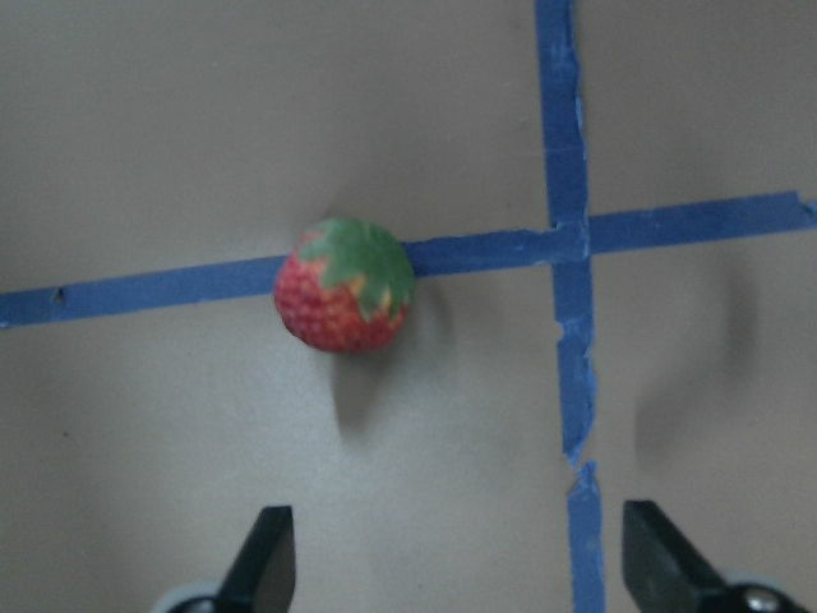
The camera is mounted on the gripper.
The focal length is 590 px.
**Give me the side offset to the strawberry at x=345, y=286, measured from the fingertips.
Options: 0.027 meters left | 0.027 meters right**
0.027 meters left

